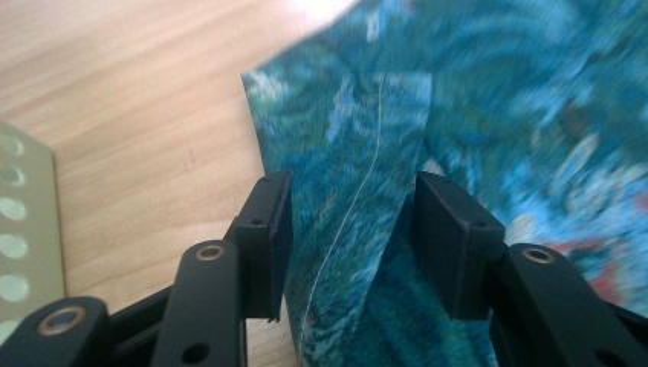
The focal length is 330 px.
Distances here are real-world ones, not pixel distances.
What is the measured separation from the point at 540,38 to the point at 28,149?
8.20 inches

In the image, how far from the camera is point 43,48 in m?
0.19

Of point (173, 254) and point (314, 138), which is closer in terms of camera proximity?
point (314, 138)

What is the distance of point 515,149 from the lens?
0.360 feet

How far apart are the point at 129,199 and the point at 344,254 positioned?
0.331ft

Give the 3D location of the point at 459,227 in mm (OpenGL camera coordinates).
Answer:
(28, -9, -70)

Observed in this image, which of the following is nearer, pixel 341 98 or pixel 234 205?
pixel 341 98

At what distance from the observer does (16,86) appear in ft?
0.58

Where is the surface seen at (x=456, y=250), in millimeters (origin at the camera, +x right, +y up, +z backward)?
(28, -14, -71)

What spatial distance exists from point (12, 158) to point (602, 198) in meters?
0.21

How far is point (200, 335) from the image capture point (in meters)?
0.05

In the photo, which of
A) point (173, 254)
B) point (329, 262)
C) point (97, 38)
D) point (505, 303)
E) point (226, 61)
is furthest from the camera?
point (97, 38)

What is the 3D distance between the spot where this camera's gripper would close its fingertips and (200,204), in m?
0.06

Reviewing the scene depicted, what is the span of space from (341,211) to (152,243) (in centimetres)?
8.2

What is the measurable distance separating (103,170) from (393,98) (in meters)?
0.13

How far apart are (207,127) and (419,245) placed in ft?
0.34

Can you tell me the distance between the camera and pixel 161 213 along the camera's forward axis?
133 millimetres

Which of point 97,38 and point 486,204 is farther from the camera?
point 97,38

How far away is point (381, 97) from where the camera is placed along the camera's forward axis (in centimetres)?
10.0

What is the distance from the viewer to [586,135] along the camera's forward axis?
0.11 metres

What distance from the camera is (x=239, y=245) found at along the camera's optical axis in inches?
2.81

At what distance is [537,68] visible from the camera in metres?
0.12

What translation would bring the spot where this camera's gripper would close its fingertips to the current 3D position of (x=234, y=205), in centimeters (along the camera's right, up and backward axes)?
(-4.4, -0.1, -1.5)

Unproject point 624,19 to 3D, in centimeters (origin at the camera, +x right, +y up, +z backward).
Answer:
(11.8, 6.5, -13.0)

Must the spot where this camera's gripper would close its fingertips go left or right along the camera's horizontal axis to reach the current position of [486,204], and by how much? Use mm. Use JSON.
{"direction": "right", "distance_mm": 38}

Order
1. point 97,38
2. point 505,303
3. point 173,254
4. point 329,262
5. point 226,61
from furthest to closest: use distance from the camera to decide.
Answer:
point 97,38 > point 226,61 > point 173,254 > point 329,262 > point 505,303

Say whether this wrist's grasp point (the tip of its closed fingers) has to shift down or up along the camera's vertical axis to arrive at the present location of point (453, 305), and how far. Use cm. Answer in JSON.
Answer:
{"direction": "down", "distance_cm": 1.9}
